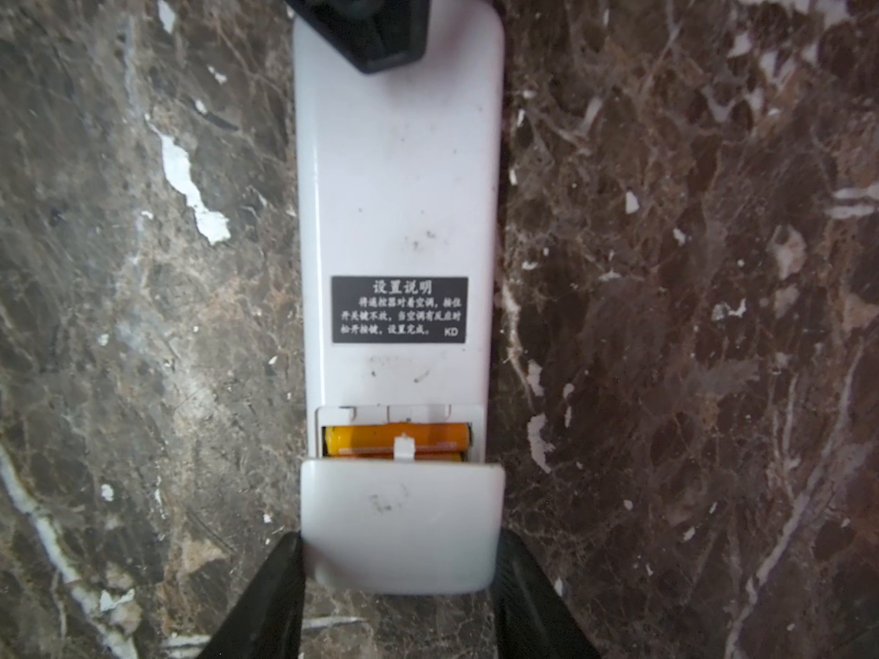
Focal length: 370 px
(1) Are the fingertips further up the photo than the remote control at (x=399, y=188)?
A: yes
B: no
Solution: B
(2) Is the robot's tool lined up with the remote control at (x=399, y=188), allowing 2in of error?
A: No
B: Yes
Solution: A
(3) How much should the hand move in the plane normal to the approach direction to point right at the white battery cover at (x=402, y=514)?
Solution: Right 0.1in, then up 0.6in
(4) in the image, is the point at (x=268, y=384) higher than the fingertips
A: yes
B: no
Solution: A
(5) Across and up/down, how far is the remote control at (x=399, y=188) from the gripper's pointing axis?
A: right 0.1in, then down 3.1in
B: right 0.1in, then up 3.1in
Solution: B
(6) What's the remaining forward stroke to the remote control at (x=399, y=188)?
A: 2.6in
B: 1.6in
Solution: B
